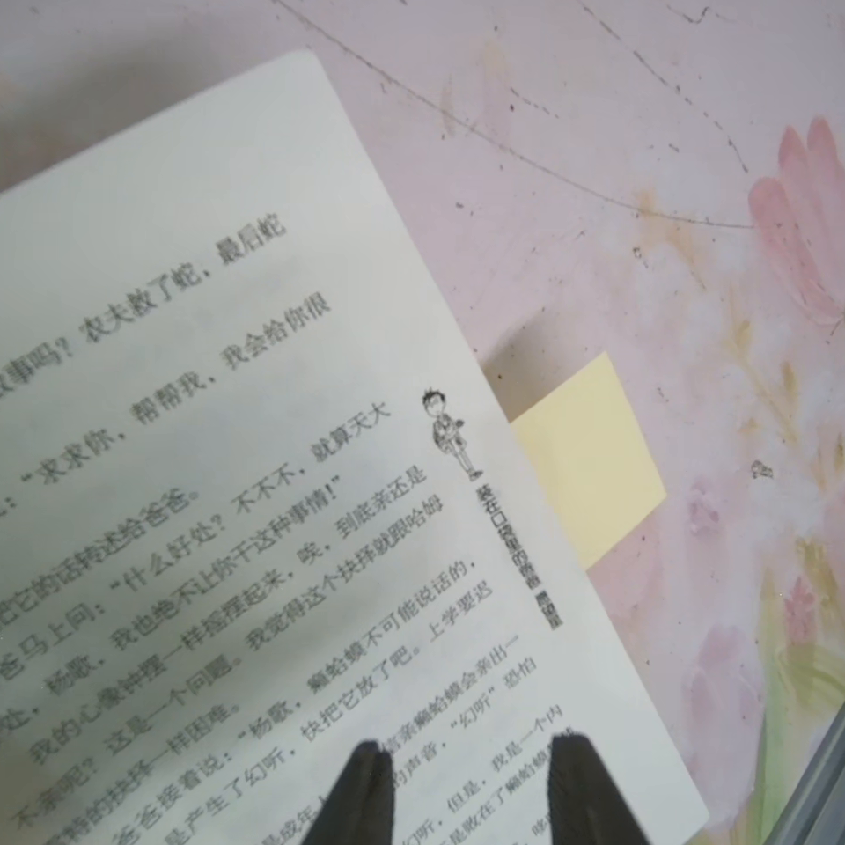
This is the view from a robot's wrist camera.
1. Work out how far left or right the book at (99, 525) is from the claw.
Should be 71 mm left.
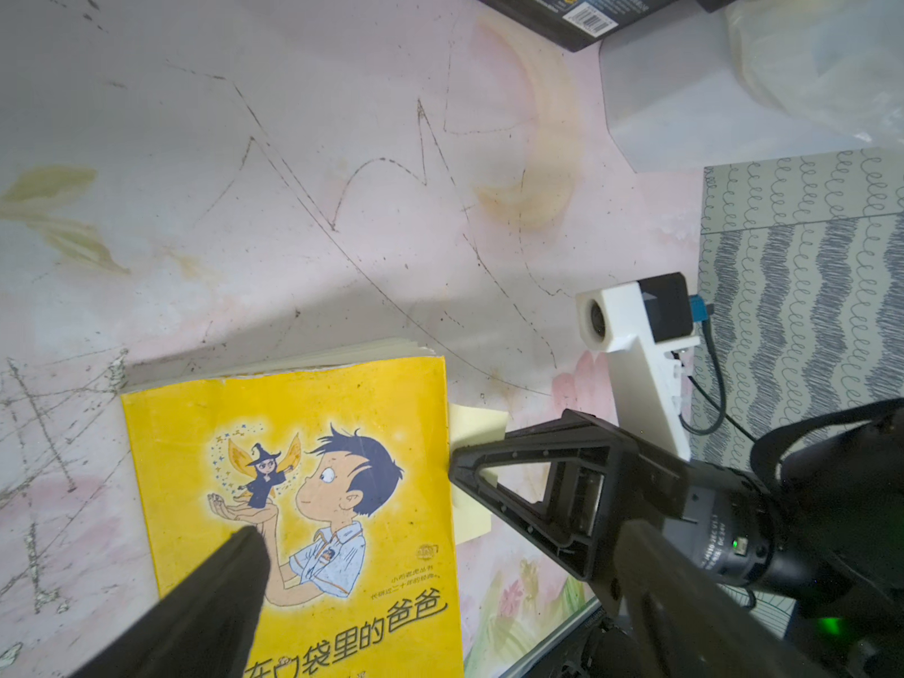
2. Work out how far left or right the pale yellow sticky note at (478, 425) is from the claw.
Should be 19 mm right.
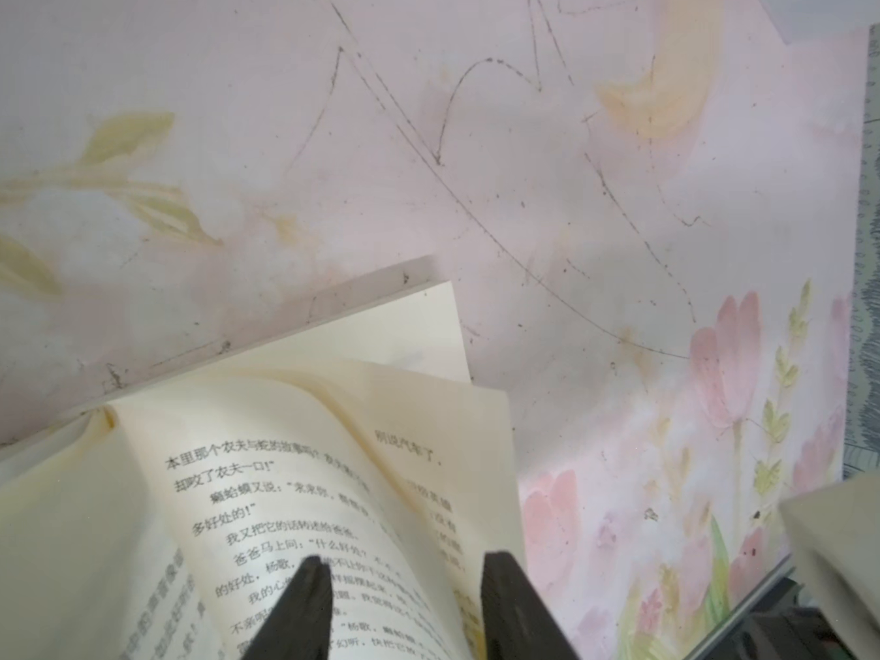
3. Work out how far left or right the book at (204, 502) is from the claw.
Should be 68 mm left.
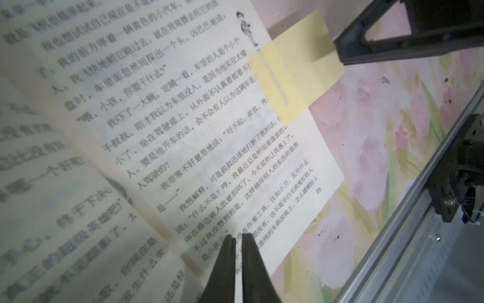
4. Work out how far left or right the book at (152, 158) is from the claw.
Should be 46 mm left.
